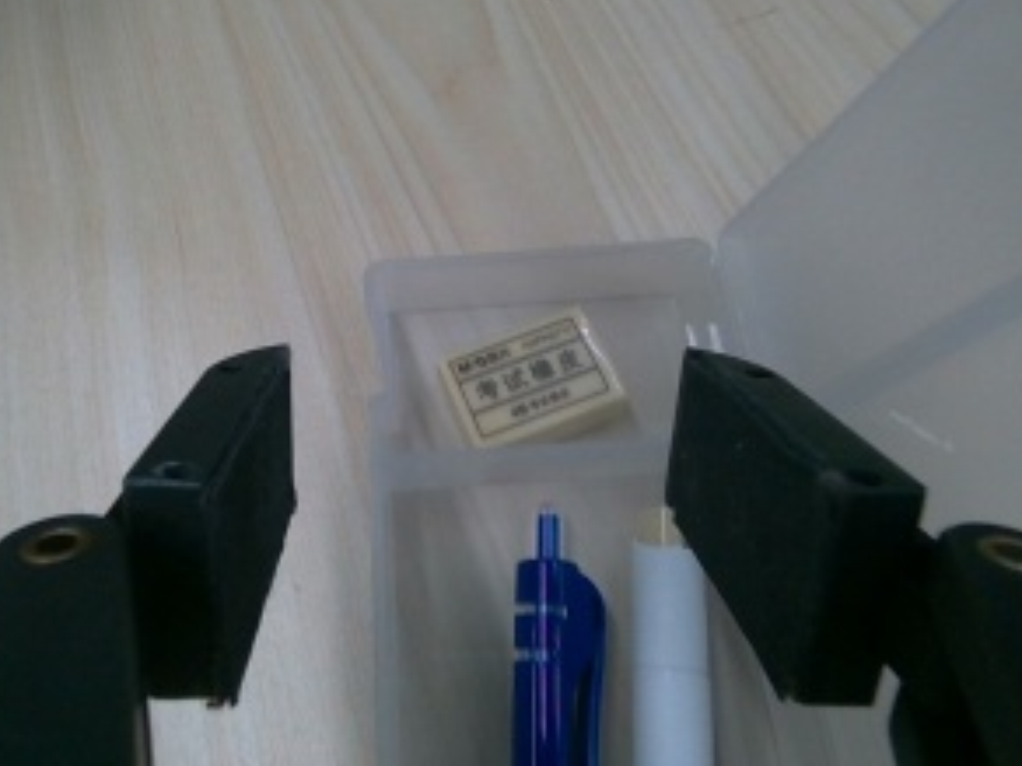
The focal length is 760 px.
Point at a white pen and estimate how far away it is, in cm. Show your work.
Position in the image: (670, 645)
Edge pixels: (635, 636), (705, 636)
Span in pixels = 705 − 635 = 70 px
Actual span ≈ 1.2 cm
Distance from the camera = focal length × actual span ÷ span in pixels = 760 × 1.2 ÷ 70 = 13.0 cm
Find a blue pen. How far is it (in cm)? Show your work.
Position in the image: (554, 645)
Edge pixels: (516, 638), (603, 638)
Span in pixels = 603 − 516 = 87 px
Actual span ≈ 1.6 cm
Distance from the camera = focal length × actual span ÷ span in pixels = 760 × 1.6 ÷ 87 = 14.0 cm
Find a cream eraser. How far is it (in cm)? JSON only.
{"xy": [540, 379], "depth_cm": 15.1}
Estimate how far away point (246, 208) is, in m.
0.190
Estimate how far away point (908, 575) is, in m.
0.068
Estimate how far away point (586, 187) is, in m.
0.187
